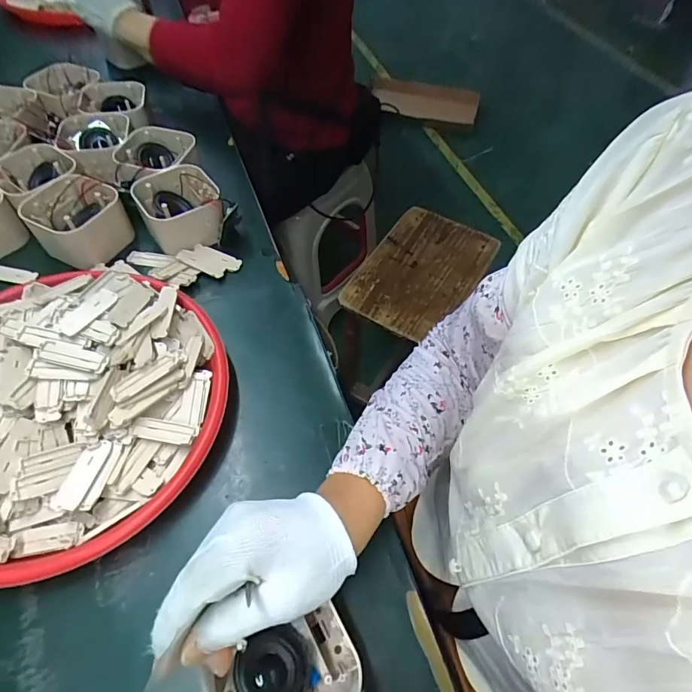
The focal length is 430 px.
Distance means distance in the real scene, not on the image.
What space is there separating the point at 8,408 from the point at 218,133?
65.1cm

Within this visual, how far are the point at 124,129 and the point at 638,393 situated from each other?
667 mm

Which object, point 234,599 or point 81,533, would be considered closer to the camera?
point 234,599

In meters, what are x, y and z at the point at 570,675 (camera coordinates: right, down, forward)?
(0.113, 0.166, 0.215)

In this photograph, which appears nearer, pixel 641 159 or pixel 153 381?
pixel 641 159

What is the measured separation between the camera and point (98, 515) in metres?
0.352

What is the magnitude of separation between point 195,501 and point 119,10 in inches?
29.17

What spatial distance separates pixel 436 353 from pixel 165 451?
26.3 cm

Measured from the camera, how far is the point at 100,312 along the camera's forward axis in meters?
0.401

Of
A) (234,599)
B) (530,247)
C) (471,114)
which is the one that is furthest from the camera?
(471,114)

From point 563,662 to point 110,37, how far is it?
0.948m

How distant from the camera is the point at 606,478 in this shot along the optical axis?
0.701ft

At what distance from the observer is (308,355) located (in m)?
0.451

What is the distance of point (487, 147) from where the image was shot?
198.2 cm

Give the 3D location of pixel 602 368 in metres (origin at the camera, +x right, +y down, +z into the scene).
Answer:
(0.139, 0.012, 0.231)

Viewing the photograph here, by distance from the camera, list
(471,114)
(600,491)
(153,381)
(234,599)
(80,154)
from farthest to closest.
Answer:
(471,114) → (80,154) → (153,381) → (234,599) → (600,491)

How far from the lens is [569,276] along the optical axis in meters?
0.256

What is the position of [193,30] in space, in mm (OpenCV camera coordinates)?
(-248, -514, 695)

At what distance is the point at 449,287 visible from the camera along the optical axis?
2.688 feet

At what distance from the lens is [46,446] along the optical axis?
353mm

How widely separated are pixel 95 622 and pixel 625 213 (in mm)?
444

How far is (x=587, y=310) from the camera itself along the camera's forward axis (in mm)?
245
